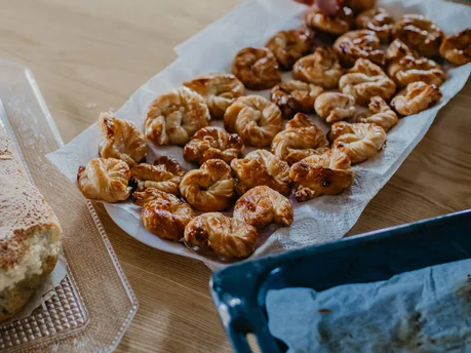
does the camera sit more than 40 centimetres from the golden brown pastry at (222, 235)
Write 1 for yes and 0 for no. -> 1
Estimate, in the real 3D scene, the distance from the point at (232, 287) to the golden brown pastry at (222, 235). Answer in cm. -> Around 13.6 centimetres.
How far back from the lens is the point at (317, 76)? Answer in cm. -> Maybe 100.2 centimetres.
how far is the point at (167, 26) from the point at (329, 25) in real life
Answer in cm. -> About 18.3 centimetres apart.
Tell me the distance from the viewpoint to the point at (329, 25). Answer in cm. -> Maybe 106.6 centimetres.
